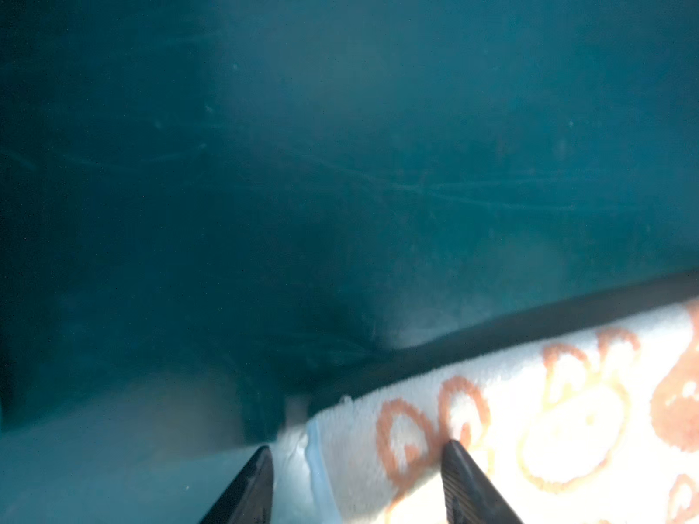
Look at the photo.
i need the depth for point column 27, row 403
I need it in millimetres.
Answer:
92 millimetres.
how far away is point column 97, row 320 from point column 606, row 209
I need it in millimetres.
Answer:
177 millimetres.
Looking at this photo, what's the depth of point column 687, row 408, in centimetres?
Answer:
10.5 centimetres.
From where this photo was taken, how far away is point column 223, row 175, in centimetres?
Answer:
9.2 centimetres.
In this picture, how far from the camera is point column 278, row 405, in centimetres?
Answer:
10.1 centimetres.
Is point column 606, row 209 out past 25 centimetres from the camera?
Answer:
No.
